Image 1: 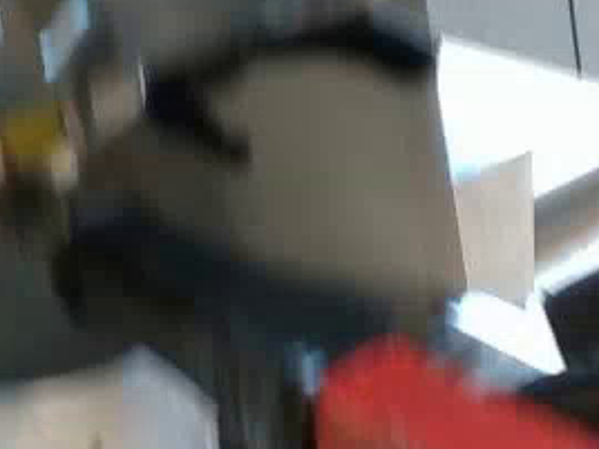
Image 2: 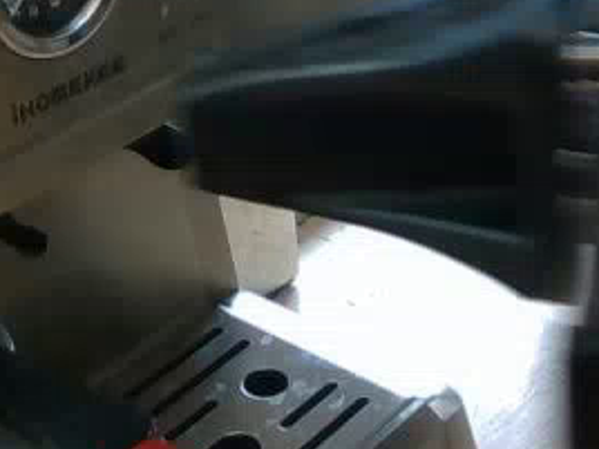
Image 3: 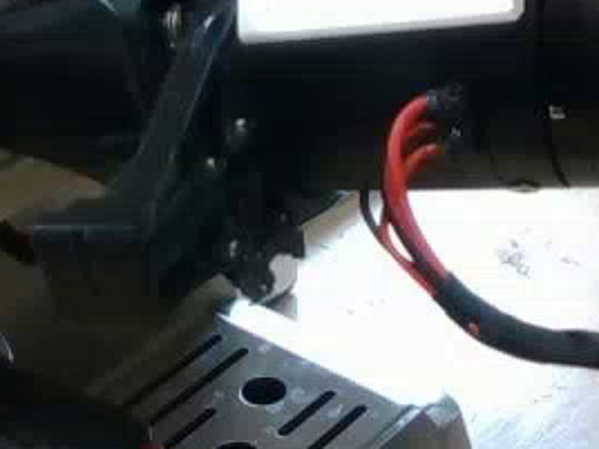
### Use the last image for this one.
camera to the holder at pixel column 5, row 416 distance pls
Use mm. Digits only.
319

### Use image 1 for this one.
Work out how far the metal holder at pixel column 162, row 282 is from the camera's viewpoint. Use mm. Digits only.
239

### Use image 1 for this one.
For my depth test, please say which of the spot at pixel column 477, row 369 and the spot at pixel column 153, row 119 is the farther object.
spot at pixel column 477, row 369

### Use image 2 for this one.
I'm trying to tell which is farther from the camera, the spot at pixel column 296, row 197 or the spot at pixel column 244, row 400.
spot at pixel column 244, row 400

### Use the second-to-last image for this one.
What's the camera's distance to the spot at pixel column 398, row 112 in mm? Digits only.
227

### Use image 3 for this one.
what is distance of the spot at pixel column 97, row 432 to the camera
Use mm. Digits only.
312

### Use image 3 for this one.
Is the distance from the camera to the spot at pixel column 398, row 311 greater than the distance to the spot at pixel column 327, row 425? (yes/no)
yes

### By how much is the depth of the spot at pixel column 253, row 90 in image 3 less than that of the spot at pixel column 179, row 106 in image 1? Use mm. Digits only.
73

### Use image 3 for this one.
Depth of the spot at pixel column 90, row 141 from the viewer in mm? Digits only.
290

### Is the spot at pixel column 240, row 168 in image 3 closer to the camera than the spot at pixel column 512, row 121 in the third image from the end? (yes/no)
yes

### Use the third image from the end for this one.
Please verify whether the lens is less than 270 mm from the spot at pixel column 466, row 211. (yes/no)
no

